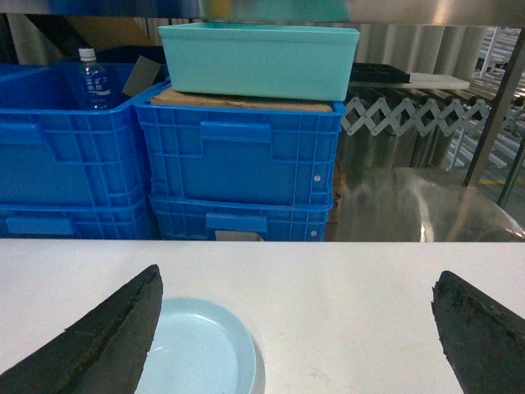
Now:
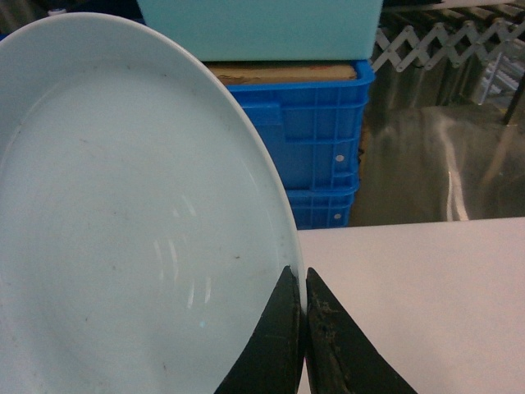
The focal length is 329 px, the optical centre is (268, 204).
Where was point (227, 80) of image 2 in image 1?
[228, 105]
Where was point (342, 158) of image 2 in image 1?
[319, 178]
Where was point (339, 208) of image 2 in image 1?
[315, 224]
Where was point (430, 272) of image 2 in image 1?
[393, 280]
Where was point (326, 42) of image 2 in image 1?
[310, 85]
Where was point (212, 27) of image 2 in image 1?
[220, 66]
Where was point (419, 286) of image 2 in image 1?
[383, 290]
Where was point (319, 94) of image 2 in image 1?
[302, 121]
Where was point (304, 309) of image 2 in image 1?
on the gripper
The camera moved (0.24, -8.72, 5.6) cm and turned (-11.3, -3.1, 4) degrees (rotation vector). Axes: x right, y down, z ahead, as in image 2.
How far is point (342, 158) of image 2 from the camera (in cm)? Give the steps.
Match in image 1: (319, 178)
Lens distortion: small
With the camera's turn undone = (319, 178) rotated by (11.3, 3.1, -4) degrees = (335, 106)
Parallax in y = 106 - 158 = -52 px
Pixels from centre = 106 - 204 = -98 px
Depth = (focal length · move down - pixels from centre · move ahead) / parallax = (329 · (-8.72) - (-98) · 5.6) / (-52) = (-2868.88 - (-548.8)) / (-52) = -2320.08 / (-52) = 44.6 cm
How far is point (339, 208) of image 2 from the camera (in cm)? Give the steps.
Match in image 1: (315, 224)
Lens distortion: small
With the camera's turn undone = (315, 224) rotated by (11.3, 3.1, -4) degrees = (333, 155)
Parallax in y = 155 - 208 = -53 px
Pixels from centre = 155 - 204 = -49 px
Depth = (focal length · move down - pixels from centre · move ahead) / parallax = (329 · (-8.72) - (-49) · 5.6) / (-53) = (-2868.88 - (-274.4)) / (-53) = -2594.48 / (-53) = 49.0 cm
